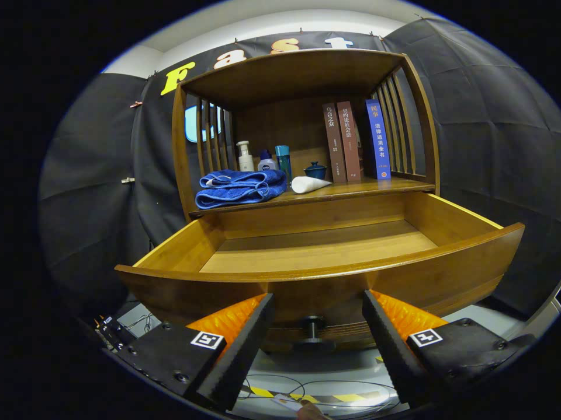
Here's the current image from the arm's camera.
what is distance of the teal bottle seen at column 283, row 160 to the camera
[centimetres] 54.8
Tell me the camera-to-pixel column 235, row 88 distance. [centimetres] 44.8
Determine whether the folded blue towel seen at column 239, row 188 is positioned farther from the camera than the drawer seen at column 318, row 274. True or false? True
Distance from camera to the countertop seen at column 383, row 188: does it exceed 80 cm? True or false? False
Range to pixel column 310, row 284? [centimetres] 13.0
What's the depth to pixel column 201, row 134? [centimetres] 45.5
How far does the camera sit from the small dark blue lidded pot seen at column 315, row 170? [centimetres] 54.6
